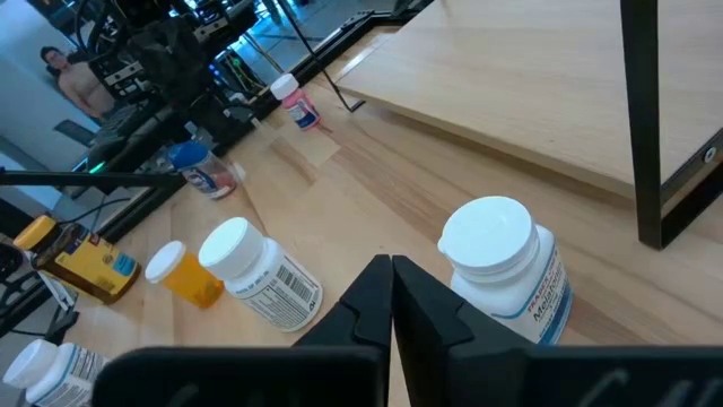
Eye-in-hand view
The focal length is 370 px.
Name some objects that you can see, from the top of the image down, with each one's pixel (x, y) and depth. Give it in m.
1. wooden shelf: [541, 83]; 0.270 m
2. pink bottle: [286, 88]; 0.520 m
3. white pill bottle: [510, 267]; 0.149 m
4. white pill bottle: [253, 268]; 0.254 m
5. white pill bottle: [63, 374]; 0.334 m

